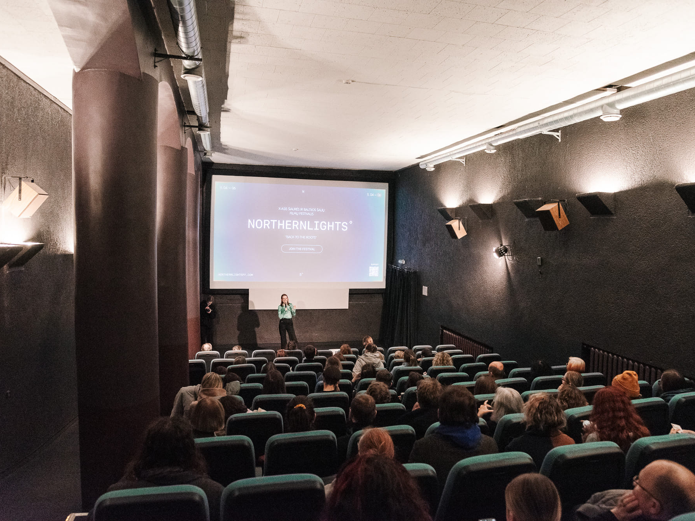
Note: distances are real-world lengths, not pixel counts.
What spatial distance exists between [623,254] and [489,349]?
11.2 feet

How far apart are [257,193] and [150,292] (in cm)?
806

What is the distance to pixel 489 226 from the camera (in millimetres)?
8559

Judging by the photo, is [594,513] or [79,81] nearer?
[594,513]

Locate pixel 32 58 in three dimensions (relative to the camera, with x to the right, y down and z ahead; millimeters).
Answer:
(-2946, -1897, 4737)

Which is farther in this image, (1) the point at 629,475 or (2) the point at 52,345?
(2) the point at 52,345

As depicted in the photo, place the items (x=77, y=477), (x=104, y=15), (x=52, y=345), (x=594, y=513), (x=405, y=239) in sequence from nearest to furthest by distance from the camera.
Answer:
(x=594, y=513)
(x=104, y=15)
(x=77, y=477)
(x=52, y=345)
(x=405, y=239)

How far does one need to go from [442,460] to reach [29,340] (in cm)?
473

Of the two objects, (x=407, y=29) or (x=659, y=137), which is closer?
(x=407, y=29)

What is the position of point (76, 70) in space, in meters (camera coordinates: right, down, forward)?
(-2.06, -1.45, 3.84)

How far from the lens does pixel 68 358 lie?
6.56m

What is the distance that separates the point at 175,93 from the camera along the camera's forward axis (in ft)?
20.3

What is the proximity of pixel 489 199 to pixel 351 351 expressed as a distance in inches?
151

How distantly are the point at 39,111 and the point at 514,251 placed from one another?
6.61 m

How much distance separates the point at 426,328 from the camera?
11.5 meters

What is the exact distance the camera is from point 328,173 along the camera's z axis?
1313cm

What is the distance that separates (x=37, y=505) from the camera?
4.14 meters

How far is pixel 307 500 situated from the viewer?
1.92 metres

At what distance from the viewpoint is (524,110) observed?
21.0 feet

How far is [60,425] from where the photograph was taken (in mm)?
6168

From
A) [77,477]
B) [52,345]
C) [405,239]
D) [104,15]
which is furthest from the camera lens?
[405,239]

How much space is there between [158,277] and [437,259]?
607 centimetres

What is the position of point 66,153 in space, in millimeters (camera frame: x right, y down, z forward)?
(-3599, -1366, 6459)
